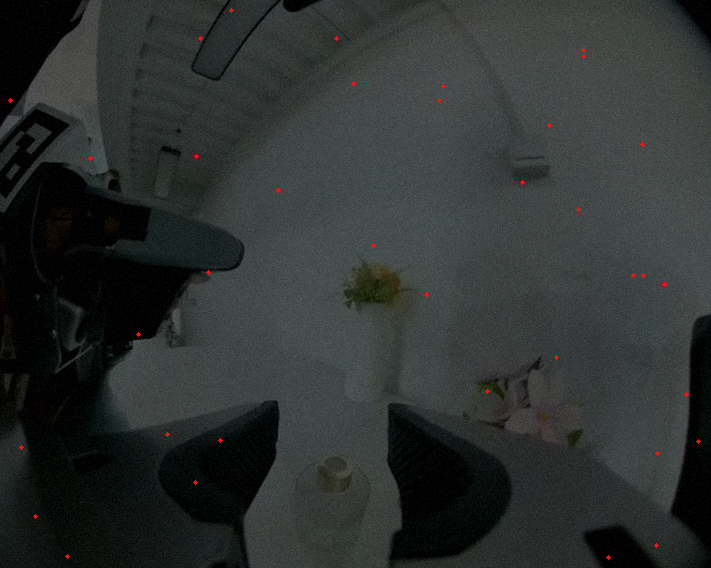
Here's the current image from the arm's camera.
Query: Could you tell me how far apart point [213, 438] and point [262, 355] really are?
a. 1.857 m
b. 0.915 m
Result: b
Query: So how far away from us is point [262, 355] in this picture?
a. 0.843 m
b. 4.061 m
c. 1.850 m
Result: a
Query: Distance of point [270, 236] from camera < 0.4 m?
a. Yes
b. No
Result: b
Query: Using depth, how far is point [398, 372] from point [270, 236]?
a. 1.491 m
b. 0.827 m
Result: b
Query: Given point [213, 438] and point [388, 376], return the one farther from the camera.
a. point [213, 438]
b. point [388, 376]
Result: b
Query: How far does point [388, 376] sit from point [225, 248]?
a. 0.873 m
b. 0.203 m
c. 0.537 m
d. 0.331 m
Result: c
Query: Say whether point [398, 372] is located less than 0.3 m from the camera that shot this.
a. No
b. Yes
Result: a
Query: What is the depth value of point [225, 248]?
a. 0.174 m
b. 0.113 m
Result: b
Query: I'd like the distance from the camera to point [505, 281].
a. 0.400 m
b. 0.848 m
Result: a
